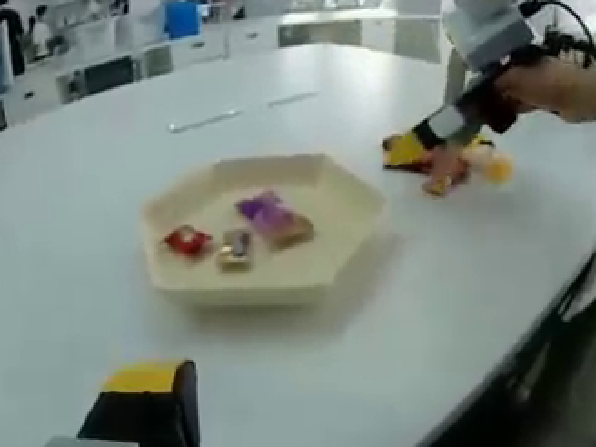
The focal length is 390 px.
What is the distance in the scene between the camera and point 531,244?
28.3 centimetres

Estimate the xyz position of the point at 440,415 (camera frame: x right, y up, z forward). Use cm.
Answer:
(7.0, -10.6, 17.9)

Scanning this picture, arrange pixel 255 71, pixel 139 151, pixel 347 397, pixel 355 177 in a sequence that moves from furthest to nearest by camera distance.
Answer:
pixel 255 71 > pixel 139 151 > pixel 355 177 > pixel 347 397

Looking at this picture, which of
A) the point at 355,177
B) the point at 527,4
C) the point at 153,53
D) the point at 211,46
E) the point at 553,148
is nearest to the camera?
the point at 527,4

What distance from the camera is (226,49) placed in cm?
237.3

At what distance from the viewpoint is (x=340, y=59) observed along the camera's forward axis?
1024mm

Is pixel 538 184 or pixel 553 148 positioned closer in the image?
pixel 538 184

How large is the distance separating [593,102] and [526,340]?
0.200 meters

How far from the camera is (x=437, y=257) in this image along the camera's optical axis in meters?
0.288

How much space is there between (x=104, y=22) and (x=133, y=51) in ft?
0.944

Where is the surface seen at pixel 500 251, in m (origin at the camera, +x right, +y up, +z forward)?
(0.164, -0.025, 0.282)

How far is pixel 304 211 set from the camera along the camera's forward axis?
1.168 feet

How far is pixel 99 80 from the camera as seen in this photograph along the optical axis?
286.1 centimetres

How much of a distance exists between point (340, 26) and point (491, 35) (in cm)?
311.9

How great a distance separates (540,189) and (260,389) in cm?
34.6

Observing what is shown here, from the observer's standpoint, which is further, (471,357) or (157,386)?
(471,357)

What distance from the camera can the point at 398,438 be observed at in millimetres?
173

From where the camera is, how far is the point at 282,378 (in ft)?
0.710

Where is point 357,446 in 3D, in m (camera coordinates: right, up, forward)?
(0.023, -0.115, 0.174)

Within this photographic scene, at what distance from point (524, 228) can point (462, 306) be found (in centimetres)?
12.2

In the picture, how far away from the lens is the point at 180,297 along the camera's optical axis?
253 mm

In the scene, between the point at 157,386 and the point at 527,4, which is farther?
the point at 527,4

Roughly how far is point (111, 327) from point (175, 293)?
0.231 ft
